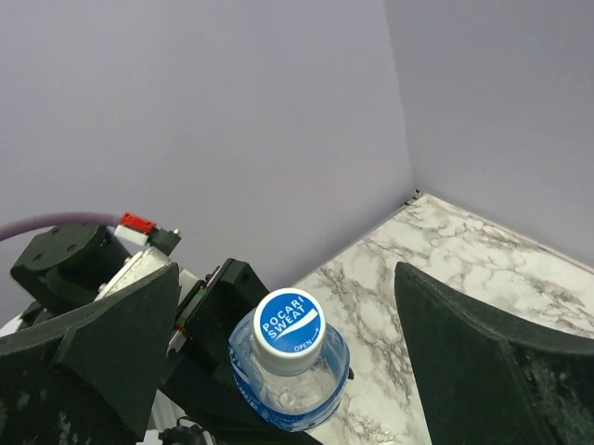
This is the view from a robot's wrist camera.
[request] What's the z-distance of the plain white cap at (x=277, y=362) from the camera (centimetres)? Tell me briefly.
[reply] The distance between the lens and the plain white cap at (x=277, y=362) is 14.4 centimetres.
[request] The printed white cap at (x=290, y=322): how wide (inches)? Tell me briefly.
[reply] The width across the printed white cap at (x=290, y=322) works out to 1.1 inches.
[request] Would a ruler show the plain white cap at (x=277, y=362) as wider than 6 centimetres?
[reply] no
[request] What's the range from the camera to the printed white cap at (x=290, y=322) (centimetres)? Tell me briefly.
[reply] The camera is separated from the printed white cap at (x=290, y=322) by 14.8 centimetres.
